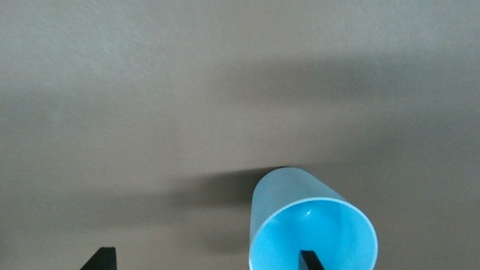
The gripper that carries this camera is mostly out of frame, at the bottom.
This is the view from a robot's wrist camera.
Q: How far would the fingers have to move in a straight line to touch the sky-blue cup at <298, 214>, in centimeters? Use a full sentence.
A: Right now, the sky-blue cup at <298, 214> is 12.4 centimeters from the gripper tips.
